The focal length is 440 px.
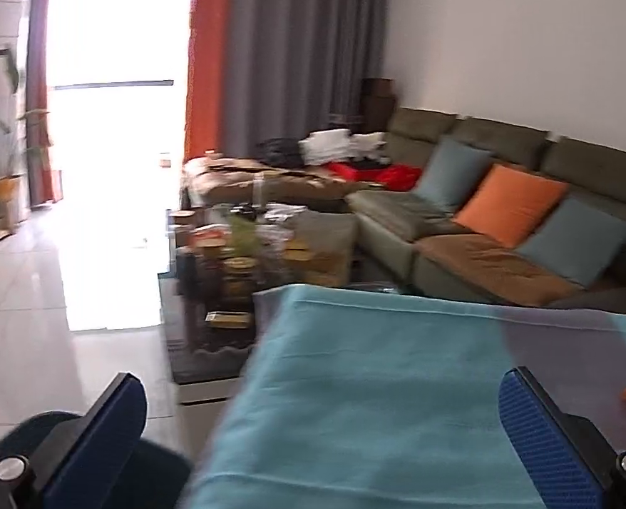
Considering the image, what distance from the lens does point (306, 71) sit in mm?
3630

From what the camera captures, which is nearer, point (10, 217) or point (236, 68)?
point (10, 217)

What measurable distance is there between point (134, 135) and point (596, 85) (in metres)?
3.51

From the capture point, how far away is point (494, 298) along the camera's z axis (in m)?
1.41

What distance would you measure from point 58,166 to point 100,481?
391.3cm

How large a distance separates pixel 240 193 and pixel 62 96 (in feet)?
7.47

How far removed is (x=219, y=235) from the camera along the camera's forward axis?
1297 millimetres

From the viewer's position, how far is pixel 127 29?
315.7cm

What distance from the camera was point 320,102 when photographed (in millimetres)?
3776

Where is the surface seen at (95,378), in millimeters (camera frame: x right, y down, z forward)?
(-786, 445, 1398)

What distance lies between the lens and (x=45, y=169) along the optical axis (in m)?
3.03

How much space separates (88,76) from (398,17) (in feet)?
9.12

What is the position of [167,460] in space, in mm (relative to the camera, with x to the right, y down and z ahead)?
(-118, 166, 312)

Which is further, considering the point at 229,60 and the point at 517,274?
the point at 229,60

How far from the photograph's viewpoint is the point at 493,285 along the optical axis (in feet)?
4.70

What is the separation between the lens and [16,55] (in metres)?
2.38

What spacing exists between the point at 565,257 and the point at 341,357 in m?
1.52

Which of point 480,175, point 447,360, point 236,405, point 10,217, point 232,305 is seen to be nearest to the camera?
point 236,405

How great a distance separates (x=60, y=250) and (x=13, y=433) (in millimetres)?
2507

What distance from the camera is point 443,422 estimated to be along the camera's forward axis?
0.966 feet

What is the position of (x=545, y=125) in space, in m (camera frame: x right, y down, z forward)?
(1.314, -0.731, 2.162)

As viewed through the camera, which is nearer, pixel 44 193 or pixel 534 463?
pixel 534 463

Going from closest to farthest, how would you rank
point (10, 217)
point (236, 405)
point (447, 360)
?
point (236, 405)
point (447, 360)
point (10, 217)
